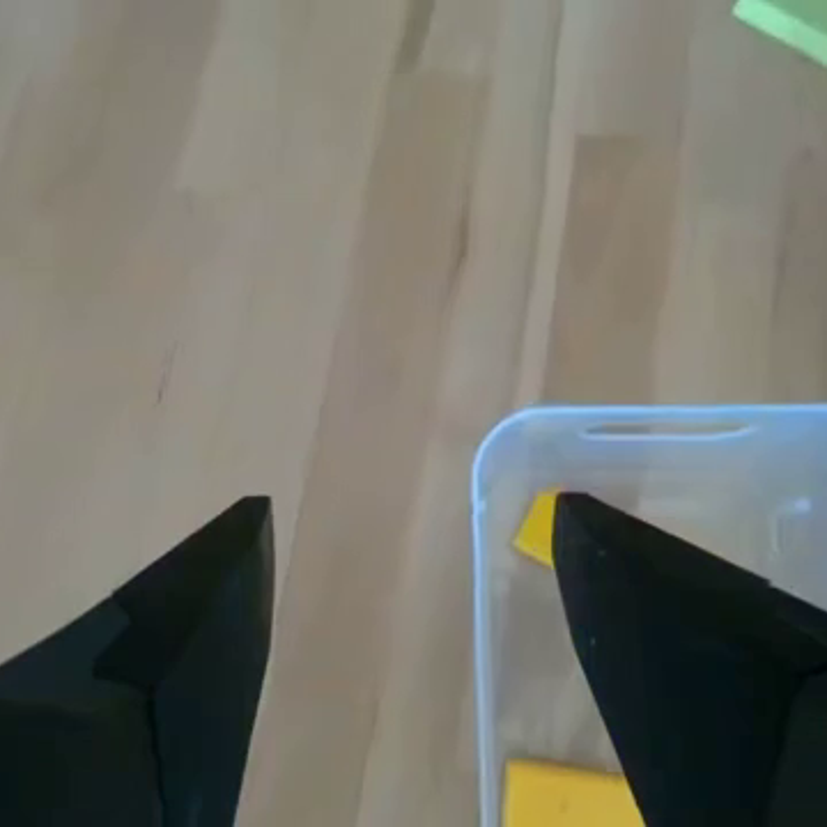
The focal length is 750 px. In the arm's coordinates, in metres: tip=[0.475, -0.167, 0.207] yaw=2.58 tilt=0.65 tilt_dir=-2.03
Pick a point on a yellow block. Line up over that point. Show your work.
Yellow block: at (557, 789)
Going straight down, the gripper lands at: (409, 605)
Gap right in the picture ≈ 0.053 m
Gap up in the picture ≈ -0.067 m
Picture right, in the arm's axes = (cos(yaw), sin(yaw)) = (cos(2.58), sin(2.58)) = (-0.846, 0.533)
Picture up, in the arm's axes = (-sin(yaw), cos(yaw)) = (-0.533, -0.846)
Move = gap right × picture right + gap up × picture up = 0.053 × (-0.846, 0.533) + (-0.067) × (-0.533, -0.846) = (-0.009, 0.085) m
New position = tip + move = (0.475, -0.167) + (-0.009, 0.085) = (0.466, -0.082) m
Distance to move = √((-0.009)² + 0.085²) = 0.085 m
Lined up already (within 0.02 m)? 0.085 ≥ 0.02, so no
